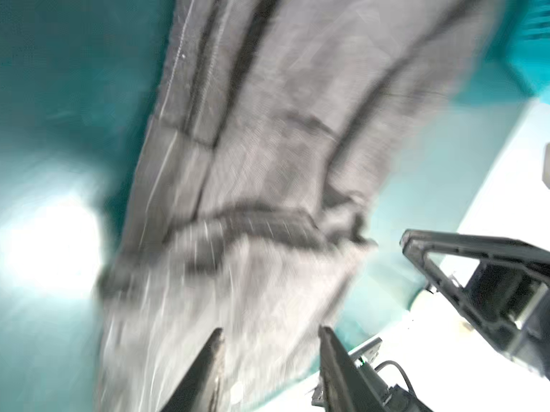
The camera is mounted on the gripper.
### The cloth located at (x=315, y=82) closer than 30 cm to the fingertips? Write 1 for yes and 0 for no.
1

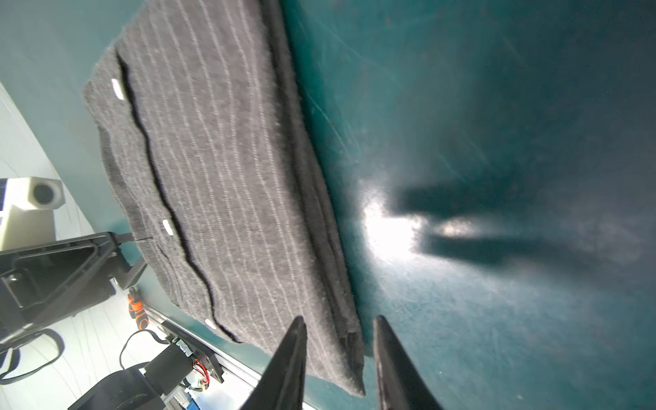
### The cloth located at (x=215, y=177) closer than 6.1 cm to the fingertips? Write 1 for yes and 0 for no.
0

